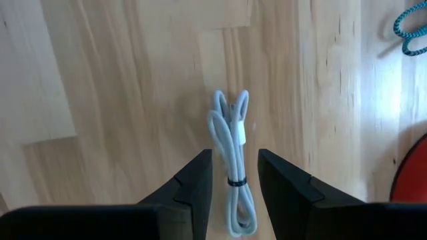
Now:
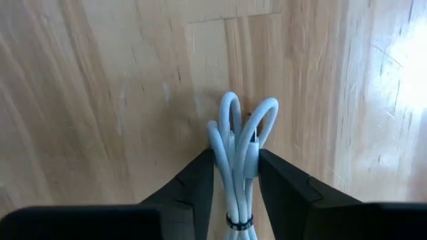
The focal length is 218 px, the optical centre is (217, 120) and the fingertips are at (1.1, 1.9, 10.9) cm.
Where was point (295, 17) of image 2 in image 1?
[266, 28]
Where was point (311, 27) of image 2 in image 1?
[277, 35]
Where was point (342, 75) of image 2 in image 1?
[300, 67]
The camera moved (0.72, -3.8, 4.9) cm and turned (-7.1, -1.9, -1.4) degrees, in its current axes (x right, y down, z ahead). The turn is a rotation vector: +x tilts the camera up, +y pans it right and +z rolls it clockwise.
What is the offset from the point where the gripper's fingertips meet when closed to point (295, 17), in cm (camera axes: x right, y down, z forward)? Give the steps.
In image 1: (266, 28)
Lens distortion: small
Without the rotation = (266, 28) rotated by (7.1, 1.9, 1.4) degrees = (280, -5)
Parallax in y = -5 - 17 = -22 px
Pixels from centre = -5 - 120 = -125 px
Depth = (focal length · move down - pixels from centre · move ahead) / parallax = (218 · (-3.8) - (-125) · 4.9) / (-22) = (-828.4 - (-612.5)) / (-22) = -215.9 / (-22) = 9.8 cm
Right of the camera = (x - centre x) · depth / focal length = (295 - 217) · 9.8 / 218 = 3.5 cm
Down from the camera = (y - centre y) · depth / focal length = (17 - 120) · 9.8 / 218 = -4.6 cm
From the fingertips = (right, down, depth) - fingertips = (3.5, -4.6, 9.8) - (1.1, 1.9, 10.9) = (2.4, -6.5, -1.1) cm
Would the fingertips close on that exact spot? no
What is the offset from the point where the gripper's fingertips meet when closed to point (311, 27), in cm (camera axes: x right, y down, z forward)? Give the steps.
In image 1: (277, 35)
Lens distortion: small
Without the rotation = (277, 35) rotated by (7.1, 1.9, 1.4) degrees = (291, 3)
Parallax in y = 3 - 27 = -24 px
Pixels from centre = 3 - 120 = -117 px
Depth = (focal length · move down - pixels from centre · move ahead) / parallax = (218 · (-3.8) - (-117) · 4.9) / (-24) = (-828.4 - (-573.3)) / (-24) = -255.1 / (-24) = 10.6 cm
Right of the camera = (x - centre x) · depth / focal length = (311 - 217) · 10.6 / 218 = 4.6 cm
Down from the camera = (y - centre y) · depth / focal length = (27 - 120) · 10.6 / 218 = -4.5 cm
From the fingertips = (right, down, depth) - fingertips = (4.6, -4.5, 10.6) - (1.1, 1.9, 10.9) = (3.5, -6.4, -0.3) cm
Would the fingertips close on that exact spot? no
